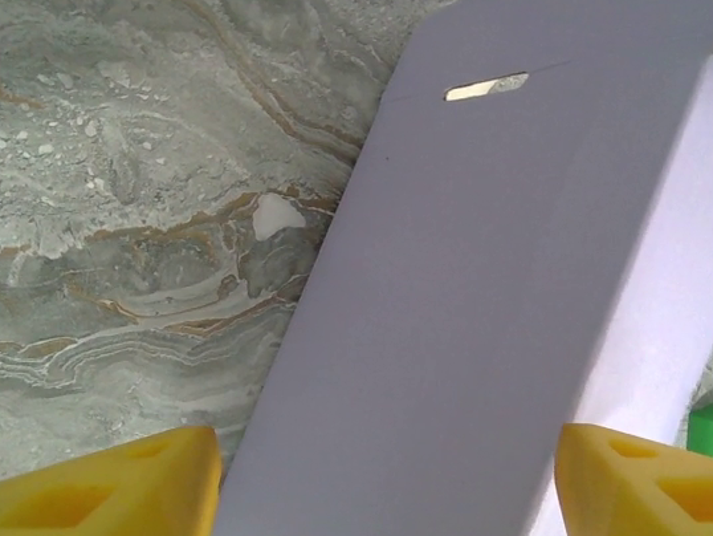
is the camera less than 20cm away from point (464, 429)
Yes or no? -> Yes
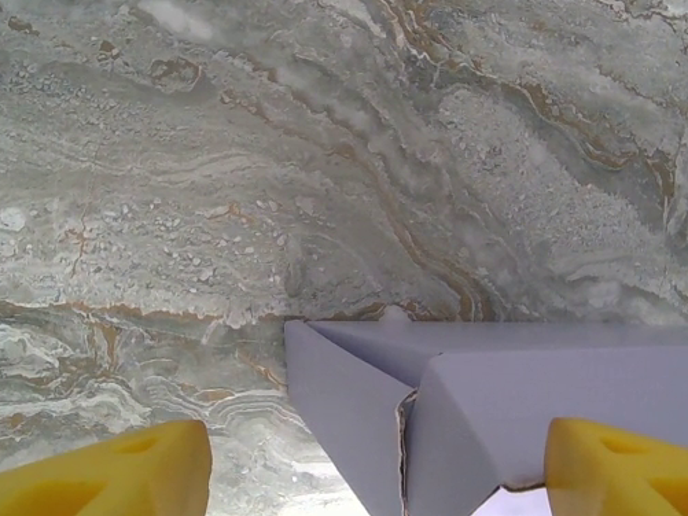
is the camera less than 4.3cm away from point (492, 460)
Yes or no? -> No
